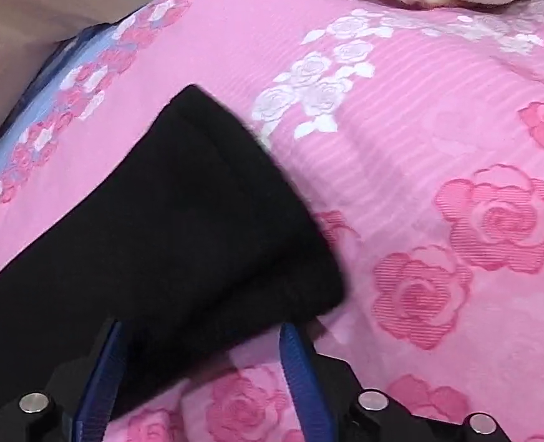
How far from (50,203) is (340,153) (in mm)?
265

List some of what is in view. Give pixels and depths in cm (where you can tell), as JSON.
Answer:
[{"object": "pants", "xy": [152, 250]}, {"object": "sheet", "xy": [514, 250], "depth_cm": 10.3}]

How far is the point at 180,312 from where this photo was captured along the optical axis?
0.472 feet

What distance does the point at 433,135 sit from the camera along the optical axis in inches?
5.57

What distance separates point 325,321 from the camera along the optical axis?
0.129m

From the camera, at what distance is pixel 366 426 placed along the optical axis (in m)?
0.073

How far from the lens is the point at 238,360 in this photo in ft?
0.461

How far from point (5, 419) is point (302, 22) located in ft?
0.860

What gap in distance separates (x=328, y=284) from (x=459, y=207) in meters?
0.053

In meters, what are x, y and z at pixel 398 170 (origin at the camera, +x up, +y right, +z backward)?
(0.019, 0.049, -0.143)

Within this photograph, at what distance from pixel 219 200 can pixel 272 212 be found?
0.092ft

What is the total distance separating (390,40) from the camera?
183 mm

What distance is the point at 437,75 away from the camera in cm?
15.5

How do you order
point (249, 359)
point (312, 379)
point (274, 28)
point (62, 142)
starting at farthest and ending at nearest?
point (62, 142), point (274, 28), point (249, 359), point (312, 379)

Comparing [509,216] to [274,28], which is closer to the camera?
[509,216]

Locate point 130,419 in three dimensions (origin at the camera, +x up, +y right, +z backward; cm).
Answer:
(-8.8, -6.0, -14.6)

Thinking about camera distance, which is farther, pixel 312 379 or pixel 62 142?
pixel 62 142

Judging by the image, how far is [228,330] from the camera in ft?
0.459
